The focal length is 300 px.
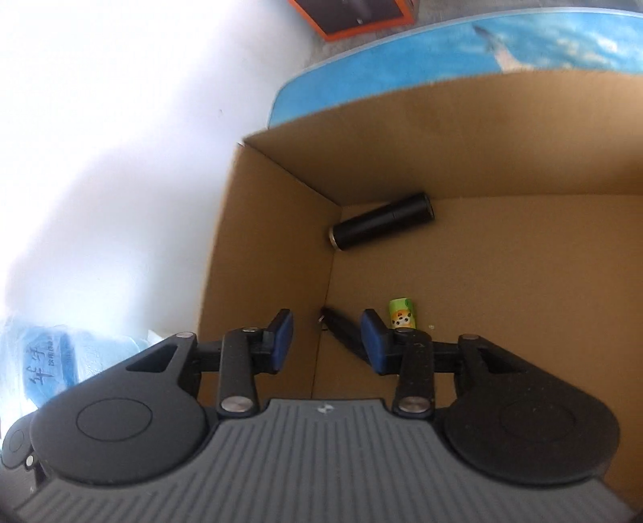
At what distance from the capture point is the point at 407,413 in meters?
0.053

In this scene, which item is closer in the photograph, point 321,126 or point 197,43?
point 321,126

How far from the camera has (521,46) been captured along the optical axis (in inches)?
7.71

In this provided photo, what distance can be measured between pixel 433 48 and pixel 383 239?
0.216 metres

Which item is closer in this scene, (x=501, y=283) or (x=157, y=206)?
(x=501, y=283)

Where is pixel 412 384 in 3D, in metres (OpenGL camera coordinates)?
(0.021, -0.033, -0.063)

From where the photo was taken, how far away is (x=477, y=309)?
17.7 centimetres

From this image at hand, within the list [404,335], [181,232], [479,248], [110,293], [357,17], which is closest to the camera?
[404,335]

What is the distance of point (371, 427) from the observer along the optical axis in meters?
0.049

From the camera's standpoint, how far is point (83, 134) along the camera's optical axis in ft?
1.662

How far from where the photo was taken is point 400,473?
1.49 inches

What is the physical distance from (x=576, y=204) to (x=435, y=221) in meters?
0.107

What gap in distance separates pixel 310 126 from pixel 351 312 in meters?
0.138

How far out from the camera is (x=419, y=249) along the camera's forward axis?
210 mm

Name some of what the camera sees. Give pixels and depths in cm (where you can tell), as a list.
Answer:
- blue package [52,363]
- box [281,225]: 19.9 cm

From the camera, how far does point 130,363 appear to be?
2.52 inches

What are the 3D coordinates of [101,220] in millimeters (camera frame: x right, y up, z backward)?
(-535, 60, -577)

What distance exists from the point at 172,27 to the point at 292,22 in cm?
58.6
